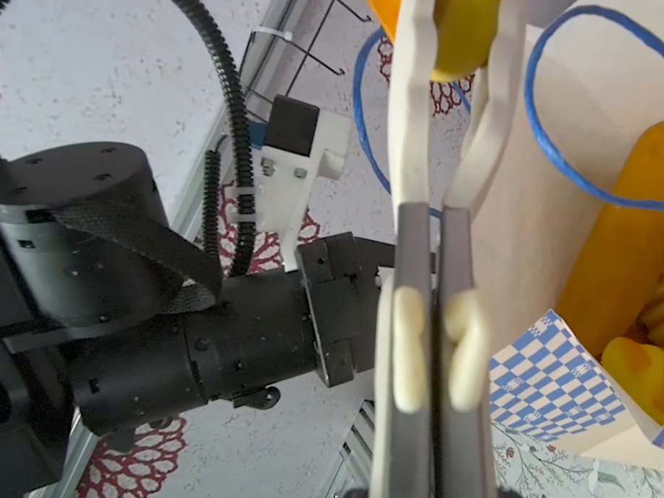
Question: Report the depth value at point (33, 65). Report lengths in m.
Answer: 0.534 m

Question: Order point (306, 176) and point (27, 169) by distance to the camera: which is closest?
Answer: Point (27, 169)

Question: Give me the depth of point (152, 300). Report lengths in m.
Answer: 0.229 m

